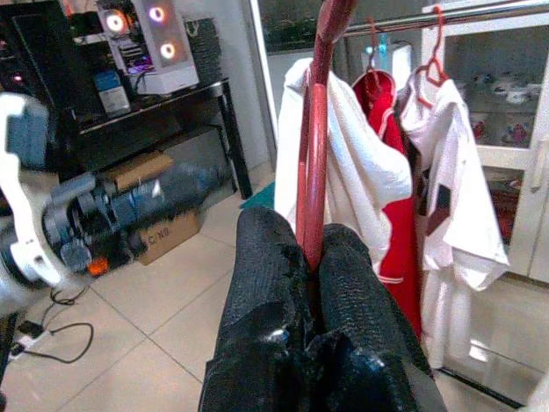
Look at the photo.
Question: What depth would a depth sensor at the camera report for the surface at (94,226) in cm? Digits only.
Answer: 19.8

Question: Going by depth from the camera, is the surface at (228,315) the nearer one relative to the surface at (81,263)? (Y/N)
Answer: Y.

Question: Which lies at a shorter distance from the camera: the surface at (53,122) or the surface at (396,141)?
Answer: surface at (53,122)

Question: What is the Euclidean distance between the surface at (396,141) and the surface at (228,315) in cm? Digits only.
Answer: 54.3

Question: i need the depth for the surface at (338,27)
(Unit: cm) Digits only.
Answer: 7.7

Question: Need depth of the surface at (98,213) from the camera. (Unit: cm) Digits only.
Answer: 19.8

